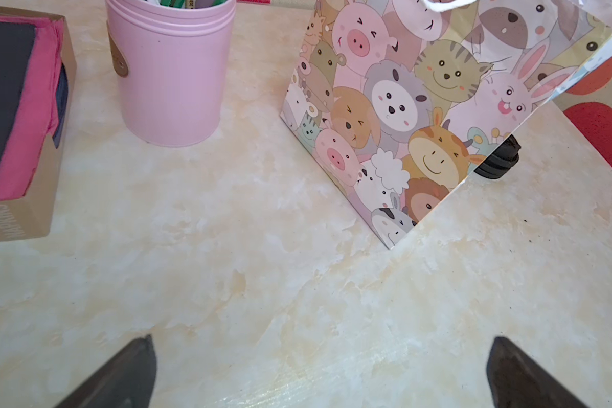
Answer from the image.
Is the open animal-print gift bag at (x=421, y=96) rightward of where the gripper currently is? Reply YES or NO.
YES
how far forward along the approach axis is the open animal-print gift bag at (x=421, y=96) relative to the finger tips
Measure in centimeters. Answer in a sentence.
In the gripper's forward direction, the gap from the tips to the open animal-print gift bag at (x=421, y=96) measures 22cm.
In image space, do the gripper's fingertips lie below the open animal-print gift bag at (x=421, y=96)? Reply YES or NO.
YES.
